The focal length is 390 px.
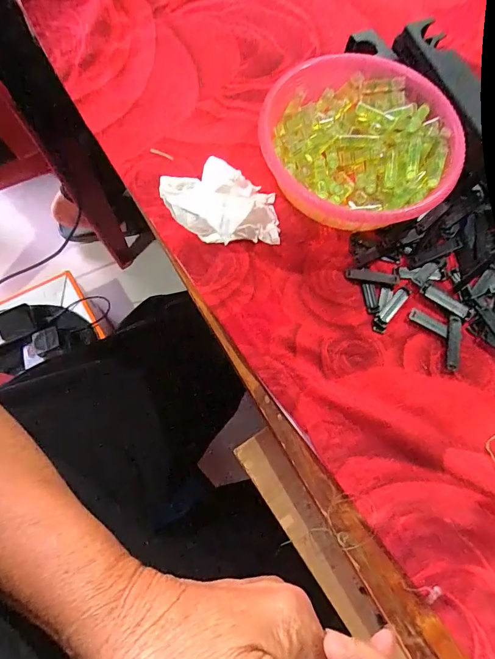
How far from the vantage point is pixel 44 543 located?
0.580 ft

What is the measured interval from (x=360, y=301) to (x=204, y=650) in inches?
10.18

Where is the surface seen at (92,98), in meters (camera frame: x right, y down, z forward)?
(-0.152, -0.227, 0.383)

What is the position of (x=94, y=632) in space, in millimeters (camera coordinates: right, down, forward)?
(-63, 125, 161)

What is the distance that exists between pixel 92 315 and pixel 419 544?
601 mm

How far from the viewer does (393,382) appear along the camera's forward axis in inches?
12.29

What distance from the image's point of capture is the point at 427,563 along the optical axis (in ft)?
0.889

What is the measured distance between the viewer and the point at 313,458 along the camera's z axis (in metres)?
0.292

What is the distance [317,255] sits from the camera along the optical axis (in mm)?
339

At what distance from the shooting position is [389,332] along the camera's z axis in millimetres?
324

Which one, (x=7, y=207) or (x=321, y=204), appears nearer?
(x=321, y=204)

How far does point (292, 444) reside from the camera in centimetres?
29.5

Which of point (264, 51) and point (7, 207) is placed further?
point (7, 207)

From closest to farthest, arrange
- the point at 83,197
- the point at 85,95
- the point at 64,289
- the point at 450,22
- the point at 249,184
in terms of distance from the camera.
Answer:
1. the point at 249,184
2. the point at 85,95
3. the point at 450,22
4. the point at 64,289
5. the point at 83,197

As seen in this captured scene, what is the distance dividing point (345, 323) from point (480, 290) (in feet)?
0.399

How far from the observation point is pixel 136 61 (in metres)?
0.390

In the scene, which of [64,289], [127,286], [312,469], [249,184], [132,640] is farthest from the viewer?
[127,286]

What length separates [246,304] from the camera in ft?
1.062

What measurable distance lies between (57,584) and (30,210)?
0.910 metres

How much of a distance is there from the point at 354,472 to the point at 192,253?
21.7 cm

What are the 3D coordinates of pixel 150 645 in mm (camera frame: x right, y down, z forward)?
(-39, 128, 157)

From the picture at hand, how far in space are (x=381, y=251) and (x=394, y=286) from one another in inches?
1.33

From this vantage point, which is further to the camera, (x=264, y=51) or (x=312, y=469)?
(x=264, y=51)
